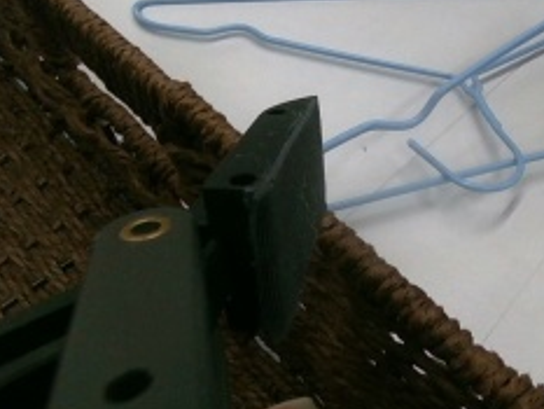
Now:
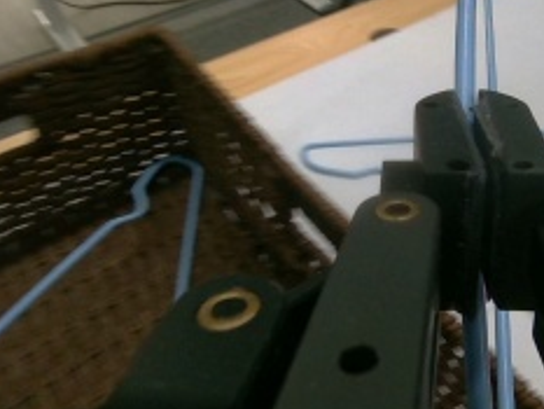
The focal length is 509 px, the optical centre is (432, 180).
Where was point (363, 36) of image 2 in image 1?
out of view
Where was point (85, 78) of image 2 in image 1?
out of view
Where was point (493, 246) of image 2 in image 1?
on the gripper
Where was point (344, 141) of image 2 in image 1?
out of view
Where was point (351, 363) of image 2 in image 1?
on the gripper
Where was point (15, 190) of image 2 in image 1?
out of view
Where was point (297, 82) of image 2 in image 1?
out of view
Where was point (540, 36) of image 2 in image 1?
out of view
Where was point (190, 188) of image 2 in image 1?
out of view
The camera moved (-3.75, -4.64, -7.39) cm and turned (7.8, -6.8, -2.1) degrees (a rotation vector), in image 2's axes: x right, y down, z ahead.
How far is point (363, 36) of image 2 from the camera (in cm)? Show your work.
Match in image 1: out of view, so can't triangulate
Estimated depth ≈ 60.5 cm
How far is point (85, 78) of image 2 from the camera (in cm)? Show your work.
Match in image 1: out of view, so can't triangulate
Estimated depth ≈ 31.4 cm
